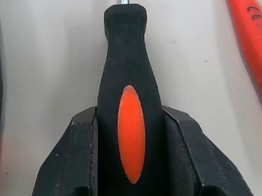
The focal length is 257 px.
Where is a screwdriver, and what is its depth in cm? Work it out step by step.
Pixel: (131, 134)
Edge pixels: (99, 91), (157, 90)
Span in pixels = √((157 − 99)² + (91 − 90)²) = 58 px
True span ≈ 1.9 cm
Depth = focal length × true span / span in pixels = 257 × 1.9 / 58 = 8.4 cm
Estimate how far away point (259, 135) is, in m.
0.10
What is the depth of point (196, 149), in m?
0.07
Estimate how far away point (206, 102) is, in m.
0.10
